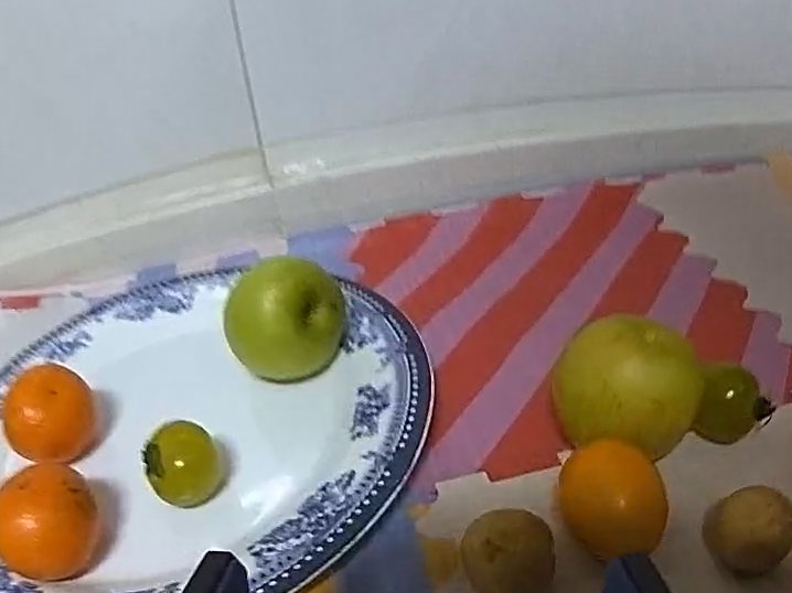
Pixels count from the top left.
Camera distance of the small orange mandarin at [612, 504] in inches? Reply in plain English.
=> I'd say 7.2 inches.
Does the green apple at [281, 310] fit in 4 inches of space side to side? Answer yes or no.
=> Yes
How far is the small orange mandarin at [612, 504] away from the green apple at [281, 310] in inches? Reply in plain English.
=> 5.6 inches
